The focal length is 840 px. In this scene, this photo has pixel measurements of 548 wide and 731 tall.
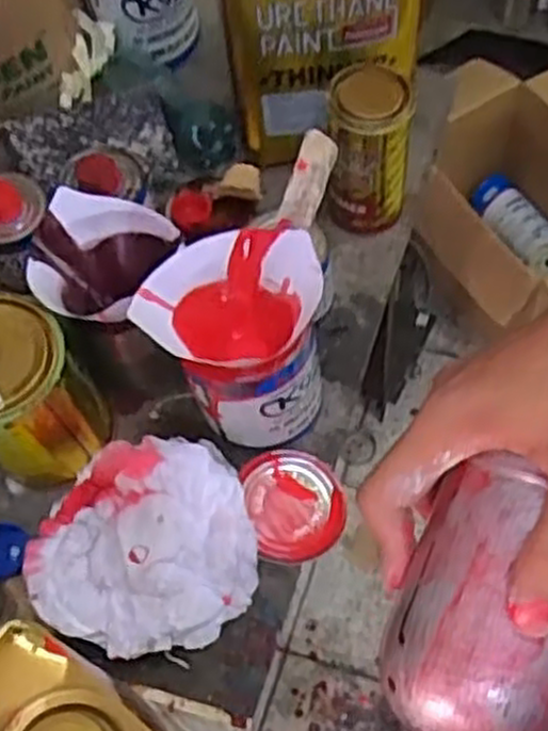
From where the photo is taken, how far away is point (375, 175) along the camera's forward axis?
743 millimetres

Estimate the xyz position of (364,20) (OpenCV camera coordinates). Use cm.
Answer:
(7.5, -26.8, 71.7)

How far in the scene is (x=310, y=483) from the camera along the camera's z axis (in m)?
0.69

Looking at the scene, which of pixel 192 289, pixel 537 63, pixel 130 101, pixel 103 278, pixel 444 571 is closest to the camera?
pixel 444 571

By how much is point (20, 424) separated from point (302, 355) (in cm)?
21.0

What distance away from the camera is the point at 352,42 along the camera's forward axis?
2.413 ft

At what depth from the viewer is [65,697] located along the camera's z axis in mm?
379

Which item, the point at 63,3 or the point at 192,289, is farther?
the point at 63,3

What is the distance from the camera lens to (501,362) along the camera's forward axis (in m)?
0.29

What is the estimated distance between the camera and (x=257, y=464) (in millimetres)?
690

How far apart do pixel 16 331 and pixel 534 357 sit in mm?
443

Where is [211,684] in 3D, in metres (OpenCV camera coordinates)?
(-0.048, 0.246, 0.618)

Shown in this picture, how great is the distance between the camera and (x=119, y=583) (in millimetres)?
627

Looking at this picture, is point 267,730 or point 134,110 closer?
point 134,110

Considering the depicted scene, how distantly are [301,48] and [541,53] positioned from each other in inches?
51.20

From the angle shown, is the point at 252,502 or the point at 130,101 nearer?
the point at 252,502

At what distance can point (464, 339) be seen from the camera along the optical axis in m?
1.58

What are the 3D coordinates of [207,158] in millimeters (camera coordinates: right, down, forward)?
(-61, -194, 864)

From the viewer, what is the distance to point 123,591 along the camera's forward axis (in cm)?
62.3

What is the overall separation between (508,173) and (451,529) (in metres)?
1.39

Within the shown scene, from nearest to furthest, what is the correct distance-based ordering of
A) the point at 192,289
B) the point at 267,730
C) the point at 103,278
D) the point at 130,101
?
the point at 192,289 < the point at 103,278 < the point at 130,101 < the point at 267,730

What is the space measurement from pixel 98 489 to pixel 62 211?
21.5 cm

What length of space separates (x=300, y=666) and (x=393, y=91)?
900 mm
